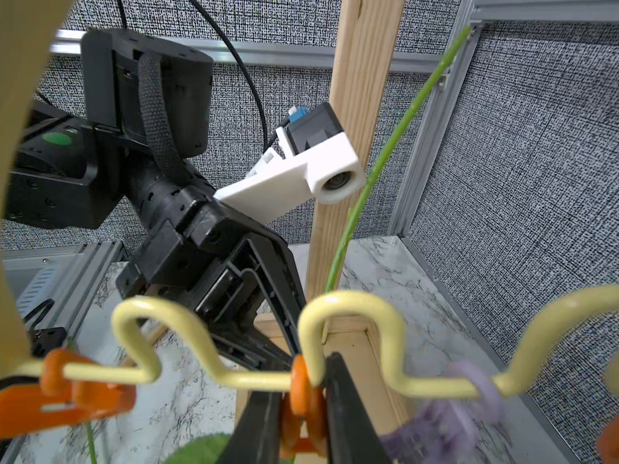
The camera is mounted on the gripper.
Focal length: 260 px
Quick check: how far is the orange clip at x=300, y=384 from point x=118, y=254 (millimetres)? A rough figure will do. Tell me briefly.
They're about 699 mm apart.
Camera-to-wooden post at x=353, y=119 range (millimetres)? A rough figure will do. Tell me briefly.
Roughly 246 mm from the viewpoint.
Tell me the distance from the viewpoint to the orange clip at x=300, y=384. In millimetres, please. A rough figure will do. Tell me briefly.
Its depth is about 76 mm.
